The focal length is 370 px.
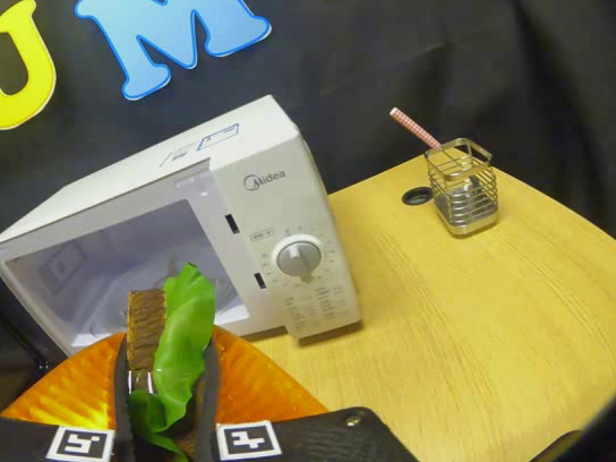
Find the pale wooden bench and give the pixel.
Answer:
[484, 327]

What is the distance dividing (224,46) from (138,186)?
0.489m

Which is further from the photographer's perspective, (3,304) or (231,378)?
(3,304)

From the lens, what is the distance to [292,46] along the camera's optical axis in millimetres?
647

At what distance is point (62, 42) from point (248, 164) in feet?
2.128

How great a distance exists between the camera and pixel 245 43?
0.630 meters

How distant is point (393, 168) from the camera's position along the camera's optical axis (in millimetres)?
780

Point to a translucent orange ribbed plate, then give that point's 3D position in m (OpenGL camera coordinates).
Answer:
(270, 391), at (-0.007, -0.053, -0.099)

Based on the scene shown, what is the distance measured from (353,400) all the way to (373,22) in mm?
722

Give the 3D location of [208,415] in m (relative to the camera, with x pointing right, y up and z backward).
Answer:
(-0.020, -0.054, -0.082)

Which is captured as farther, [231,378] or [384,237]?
[384,237]

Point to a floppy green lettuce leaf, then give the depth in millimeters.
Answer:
(179, 340), 113 millimeters

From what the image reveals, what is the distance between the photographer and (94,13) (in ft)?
1.776

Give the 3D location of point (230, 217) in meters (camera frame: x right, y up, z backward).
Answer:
(-0.069, 0.013, -0.325)

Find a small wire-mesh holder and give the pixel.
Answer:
(462, 187)

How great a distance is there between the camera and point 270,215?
31.1 centimetres

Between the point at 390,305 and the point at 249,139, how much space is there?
25.6cm

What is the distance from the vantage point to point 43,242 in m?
0.315

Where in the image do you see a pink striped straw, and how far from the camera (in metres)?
[413, 127], 0.526 metres

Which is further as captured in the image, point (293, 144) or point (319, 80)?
point (319, 80)

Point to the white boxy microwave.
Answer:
(274, 211)

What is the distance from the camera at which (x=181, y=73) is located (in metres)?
0.636

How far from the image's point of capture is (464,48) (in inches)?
25.52
